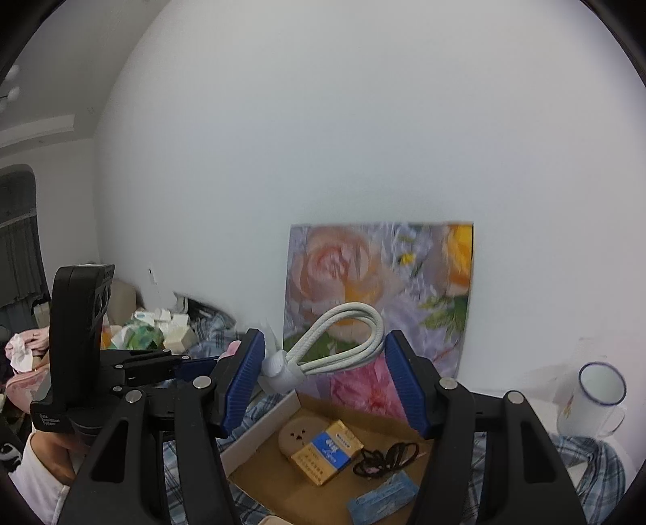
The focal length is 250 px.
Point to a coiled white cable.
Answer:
(355, 320)

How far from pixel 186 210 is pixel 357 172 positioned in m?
0.536

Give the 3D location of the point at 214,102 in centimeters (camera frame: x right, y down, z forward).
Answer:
(-28.3, -43.7, 49.5)

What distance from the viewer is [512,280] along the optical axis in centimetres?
28.7

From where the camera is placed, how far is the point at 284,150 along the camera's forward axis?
429 millimetres

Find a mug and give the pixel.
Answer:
(594,399)

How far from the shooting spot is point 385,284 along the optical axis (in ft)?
1.085

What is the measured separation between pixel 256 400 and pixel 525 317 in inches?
18.02

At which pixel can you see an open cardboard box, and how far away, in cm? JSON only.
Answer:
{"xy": [263, 423], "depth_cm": 29.6}

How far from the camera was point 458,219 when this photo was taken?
1.023 ft

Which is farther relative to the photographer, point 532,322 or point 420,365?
point 532,322

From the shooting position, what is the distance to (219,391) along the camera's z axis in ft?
0.217

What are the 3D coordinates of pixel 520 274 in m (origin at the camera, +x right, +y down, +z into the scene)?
(0.291, 0.007, 0.279)

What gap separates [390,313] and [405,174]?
204 millimetres

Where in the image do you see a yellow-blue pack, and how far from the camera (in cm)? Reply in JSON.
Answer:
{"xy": [329, 450], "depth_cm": 24.9}

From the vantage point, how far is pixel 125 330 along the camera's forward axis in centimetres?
40.3

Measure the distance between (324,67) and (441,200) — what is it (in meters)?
0.321

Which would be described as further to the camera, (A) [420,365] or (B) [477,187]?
(B) [477,187]

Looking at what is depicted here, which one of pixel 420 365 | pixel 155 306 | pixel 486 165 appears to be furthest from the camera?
pixel 155 306

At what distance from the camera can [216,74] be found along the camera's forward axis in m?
0.468

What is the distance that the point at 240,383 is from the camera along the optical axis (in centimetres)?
7.9

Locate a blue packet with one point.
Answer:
(382,499)
